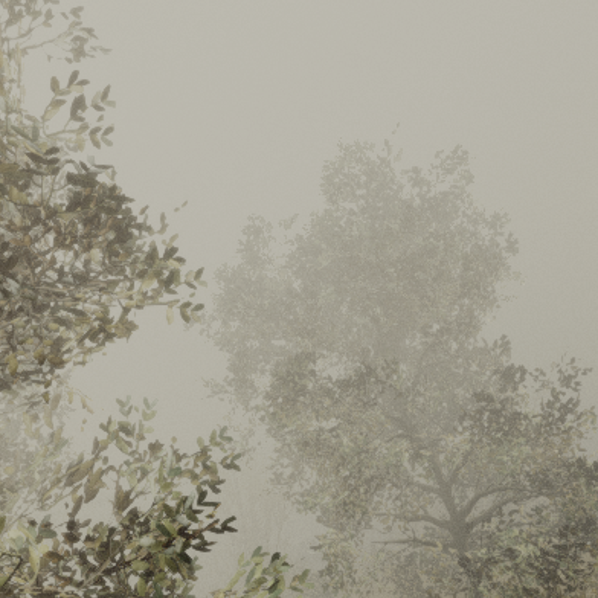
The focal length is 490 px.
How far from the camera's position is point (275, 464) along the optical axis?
17896 millimetres

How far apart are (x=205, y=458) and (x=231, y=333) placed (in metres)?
10.7

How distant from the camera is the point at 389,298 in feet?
51.6

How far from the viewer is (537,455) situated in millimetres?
11653

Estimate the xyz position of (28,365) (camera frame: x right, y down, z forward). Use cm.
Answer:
(-264, 66, 485)

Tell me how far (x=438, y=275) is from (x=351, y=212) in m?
3.17

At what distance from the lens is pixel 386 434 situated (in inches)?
731

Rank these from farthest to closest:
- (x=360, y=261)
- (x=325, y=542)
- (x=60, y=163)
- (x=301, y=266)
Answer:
(x=301, y=266) > (x=360, y=261) > (x=325, y=542) > (x=60, y=163)

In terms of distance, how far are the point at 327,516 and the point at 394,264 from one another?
28.9 feet

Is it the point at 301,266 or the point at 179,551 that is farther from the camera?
the point at 301,266

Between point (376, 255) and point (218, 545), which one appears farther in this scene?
point (218, 545)

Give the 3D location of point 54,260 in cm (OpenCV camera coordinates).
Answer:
(-206, -32, 422)

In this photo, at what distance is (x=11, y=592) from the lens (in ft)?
13.4

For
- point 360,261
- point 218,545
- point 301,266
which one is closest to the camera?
point 360,261

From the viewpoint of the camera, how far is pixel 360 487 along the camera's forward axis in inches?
476

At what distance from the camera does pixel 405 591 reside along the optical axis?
18.4 meters

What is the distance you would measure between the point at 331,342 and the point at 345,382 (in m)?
4.29

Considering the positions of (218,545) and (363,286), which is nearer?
(363,286)

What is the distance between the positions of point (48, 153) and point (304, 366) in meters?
9.00

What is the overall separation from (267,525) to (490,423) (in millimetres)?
19958

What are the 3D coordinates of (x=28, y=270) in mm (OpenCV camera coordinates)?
(-2265, -230, 4193)

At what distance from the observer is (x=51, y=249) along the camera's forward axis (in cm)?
414
